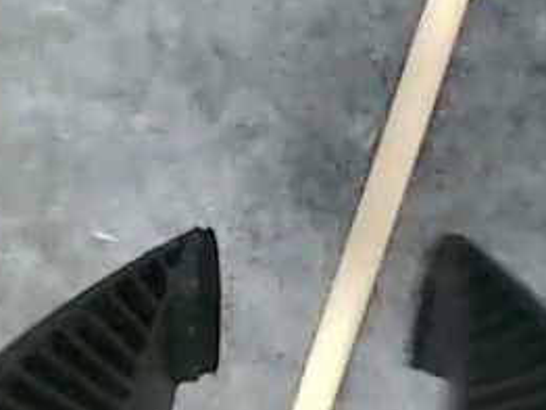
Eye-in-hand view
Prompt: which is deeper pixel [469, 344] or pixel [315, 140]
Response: pixel [315, 140]

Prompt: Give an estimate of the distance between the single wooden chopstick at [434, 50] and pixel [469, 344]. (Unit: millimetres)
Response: 47

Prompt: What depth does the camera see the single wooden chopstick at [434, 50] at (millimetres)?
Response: 136

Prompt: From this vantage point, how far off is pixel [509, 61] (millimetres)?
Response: 137

